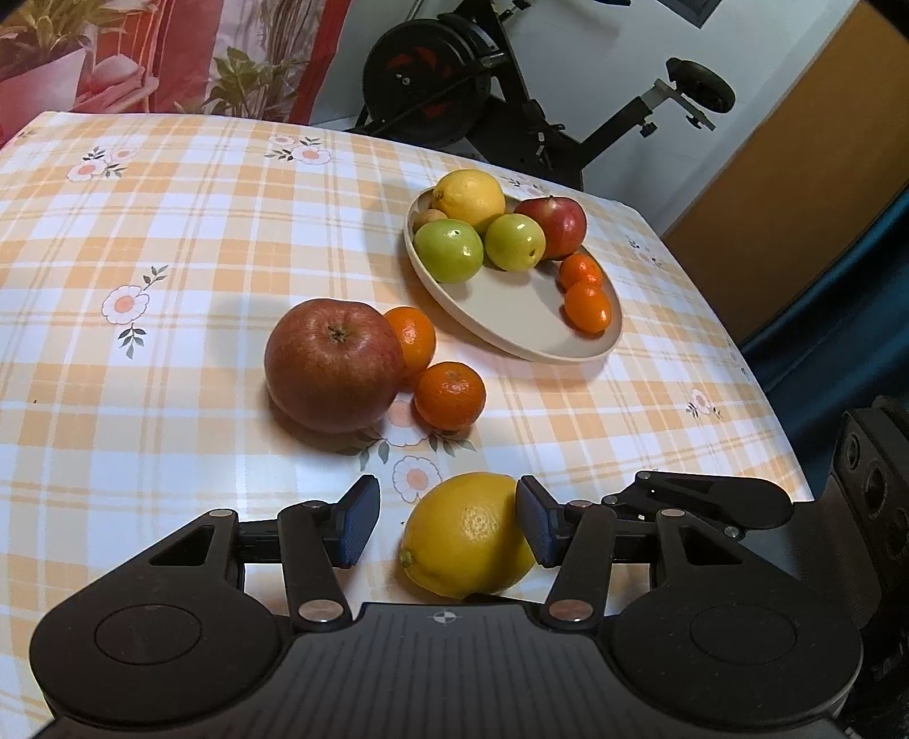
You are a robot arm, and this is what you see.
**Find the depth of the exercise bike at pixel [454, 74]. Give it in cm. Roughly is fine.**
Approximately 102 cm

**gripper aperture needed for the large red apple at pixel [333, 364]? Give it in cm. Roughly is fine.**
Approximately 6 cm

**how far the beige plate at pixel [511, 319] from the yellow lemon at pixel [466, 534]
Give it in cm. Roughly is fine.**
Approximately 19 cm

**Camera-wise, the beige plate at pixel [511, 319] or the large red apple at pixel [333, 364], which is closer?**
The large red apple

**how far away is the large red apple at pixel [333, 364] from the exercise bike at pixel [454, 74]
Give it in cm. Roughly is fine.**
Approximately 126 cm

